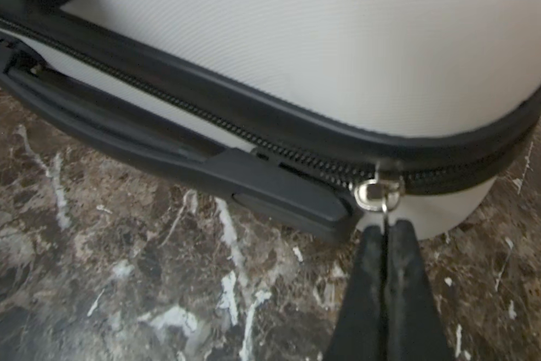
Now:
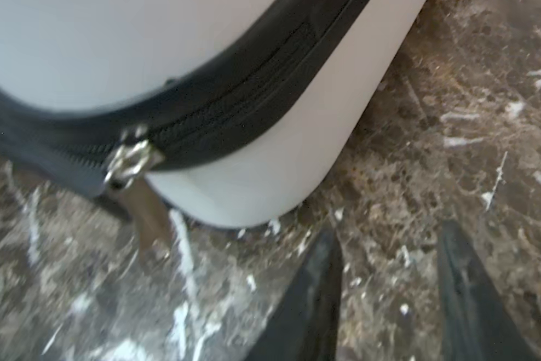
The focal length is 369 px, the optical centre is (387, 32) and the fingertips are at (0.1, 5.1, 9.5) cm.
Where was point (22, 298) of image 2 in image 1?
[56, 262]
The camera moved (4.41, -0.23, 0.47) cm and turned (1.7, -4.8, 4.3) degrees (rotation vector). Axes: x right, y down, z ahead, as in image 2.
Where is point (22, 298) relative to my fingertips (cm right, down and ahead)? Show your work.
Match in image 1: (56, 262)
Lens distortion: small
With the camera's turn undone = (56, 262) rotated by (-1.7, 4.8, -4.3) degrees = (120, 284)
Parallax in x = 120 - 22 = 98 px
Pixels from centre = 120 - 387 = -267 px
Depth = (focal length * move right - pixels from centre * move ahead) / parallax = (369 * 4.41 - (-267) * 0.47) / 98 = (1627.29 - (-125.49)) / 98 = 1752.78 / 98 = 17.9 cm
Right of the camera: about -17.8 cm
Down from the camera: about 12.0 cm
Offset = (right, down, depth) - fingertips = (-17.8, 12.0, 17.9) - (0.1, 5.1, 9.5) = (-17.9, 6.9, 8.4) cm
Between the fingers? no
